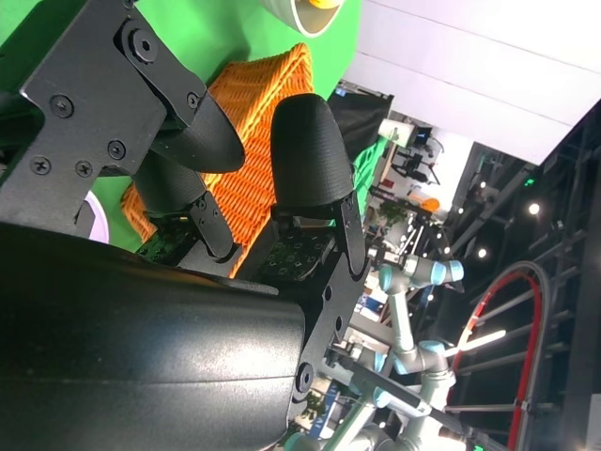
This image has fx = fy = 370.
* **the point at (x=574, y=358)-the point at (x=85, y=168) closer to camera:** The point at (x=85, y=168).
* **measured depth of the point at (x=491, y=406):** 163.8 inches.
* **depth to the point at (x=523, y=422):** 132.9 inches.
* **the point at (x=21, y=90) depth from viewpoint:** 2.8 inches.
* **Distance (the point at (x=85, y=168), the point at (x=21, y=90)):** 0.8 inches.
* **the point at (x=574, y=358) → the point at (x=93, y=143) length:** 153.6 inches.
